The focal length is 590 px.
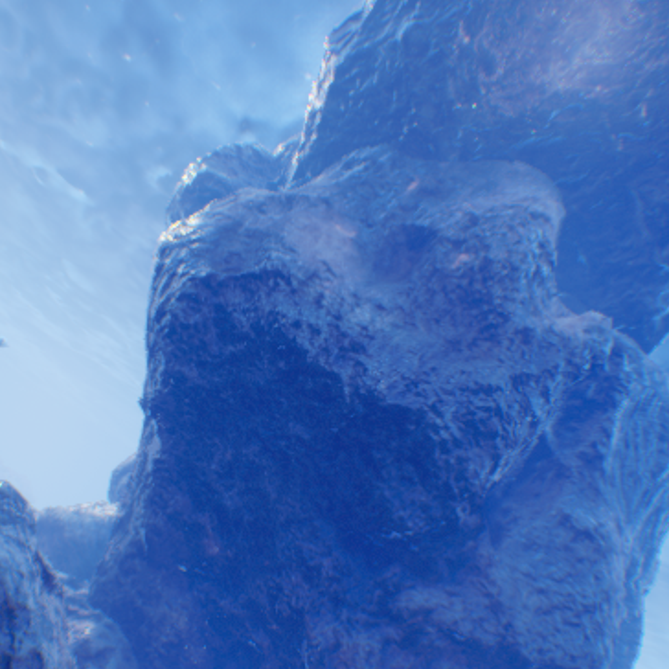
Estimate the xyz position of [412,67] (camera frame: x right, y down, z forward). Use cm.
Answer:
(92, -331, 801)

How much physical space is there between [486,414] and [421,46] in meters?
4.61

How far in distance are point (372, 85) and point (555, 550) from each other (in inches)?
255

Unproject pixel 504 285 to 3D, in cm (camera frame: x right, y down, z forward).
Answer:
(200, -54, 750)

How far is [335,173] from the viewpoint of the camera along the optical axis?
28.7 ft

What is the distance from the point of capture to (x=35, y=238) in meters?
27.3

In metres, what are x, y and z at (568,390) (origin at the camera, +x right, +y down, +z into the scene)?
(2.78, 0.72, 7.43)

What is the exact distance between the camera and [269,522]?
677cm

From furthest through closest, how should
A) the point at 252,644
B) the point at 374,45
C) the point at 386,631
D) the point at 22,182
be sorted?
the point at 22,182 → the point at 374,45 → the point at 252,644 → the point at 386,631

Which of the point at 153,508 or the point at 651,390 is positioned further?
the point at 651,390

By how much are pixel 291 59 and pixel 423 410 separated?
27.2 feet

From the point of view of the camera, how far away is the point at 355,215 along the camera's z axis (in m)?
8.21

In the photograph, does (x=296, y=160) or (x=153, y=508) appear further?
(x=296, y=160)

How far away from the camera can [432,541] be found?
21.9 feet

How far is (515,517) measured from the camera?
24.7ft

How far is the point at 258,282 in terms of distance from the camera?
275 inches

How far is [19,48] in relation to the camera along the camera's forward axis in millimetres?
15836

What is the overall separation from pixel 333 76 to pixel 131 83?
8.10 meters

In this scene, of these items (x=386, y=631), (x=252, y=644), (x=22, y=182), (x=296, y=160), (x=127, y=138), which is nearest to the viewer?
(x=386, y=631)

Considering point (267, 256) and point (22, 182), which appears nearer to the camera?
point (267, 256)

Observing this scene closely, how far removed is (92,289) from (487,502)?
26.4 metres

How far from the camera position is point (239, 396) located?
22.6 feet

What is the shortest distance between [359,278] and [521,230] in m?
2.01
